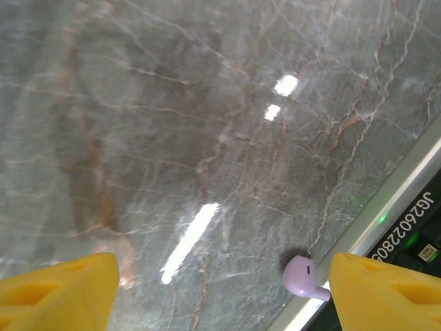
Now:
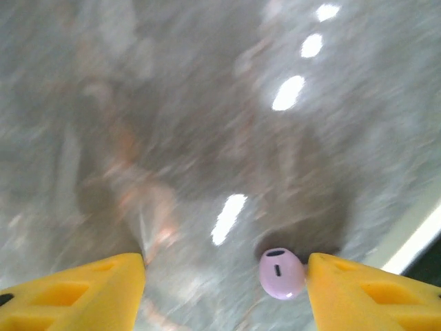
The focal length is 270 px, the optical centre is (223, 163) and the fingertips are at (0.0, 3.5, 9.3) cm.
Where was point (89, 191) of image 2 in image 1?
[66, 244]
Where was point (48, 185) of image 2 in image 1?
[33, 237]
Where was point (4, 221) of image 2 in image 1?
out of view
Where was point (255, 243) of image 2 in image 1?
[199, 290]
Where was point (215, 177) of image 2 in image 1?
[174, 238]
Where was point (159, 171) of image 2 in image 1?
[129, 232]
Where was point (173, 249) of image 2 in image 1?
[129, 293]
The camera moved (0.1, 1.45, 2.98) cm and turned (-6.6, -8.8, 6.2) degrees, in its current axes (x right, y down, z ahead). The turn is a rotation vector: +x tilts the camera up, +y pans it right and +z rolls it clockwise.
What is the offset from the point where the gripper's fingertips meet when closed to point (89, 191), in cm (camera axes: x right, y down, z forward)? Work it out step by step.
Same point in image 1: (66, 244)
Lens distortion: small
With the camera's turn undone = (66, 244) rotated by (6.6, 8.8, -6.2) degrees = (128, 219)
Disparity in x = 128 - 89 = 39 px
Pixels from centre = 128 - 223 = -95 px
Depth = (focal length * move right - pixels from centre * move ahead) / disparity = (270 * 0.1 - (-95) * 2.98) / 39 = (27 - (-283.1)) / 39 = 310.1 / 39 = 8.0 cm
Right of the camera = (x - centre x) * depth / focal length = (89 - 223) * 8.0 / 270 = -4.0 cm
Down from the camera = (y - centre y) * depth / focal length = (191 - 163) * 8.0 / 270 = 0.8 cm
Offset = (right, down, depth) - fingertips = (-4.0, 0.8, 8.0) - (0.0, 3.5, 9.3) = (-4.0, -2.7, -1.3) cm
Between the fingers? no
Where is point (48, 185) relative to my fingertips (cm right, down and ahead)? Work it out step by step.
Same point in image 1: (33, 237)
Lens distortion: small
With the camera's turn undone = (33, 237) rotated by (6.6, 8.8, -6.2) degrees = (99, 215)
Disparity in x = 99 - 48 = 51 px
Pixels from centre = 99 - 223 = -124 px
Depth = (focal length * move right - pixels from centre * move ahead) / disparity = (270 * 0.1 - (-124) * 2.98) / 51 = (27 - (-369.52)) / 51 = 396.52 / 51 = 7.8 cm
Right of the camera = (x - centre x) * depth / focal length = (48 - 223) * 7.8 / 270 = -5.1 cm
Down from the camera = (y - centre y) * depth / focal length = (185 - 163) * 7.8 / 270 = 0.6 cm
Offset = (right, down, depth) - fingertips = (-5.1, 0.6, 7.8) - (0.0, 3.5, 9.3) = (-5.1, -2.9, -1.5) cm
Between the fingers? no
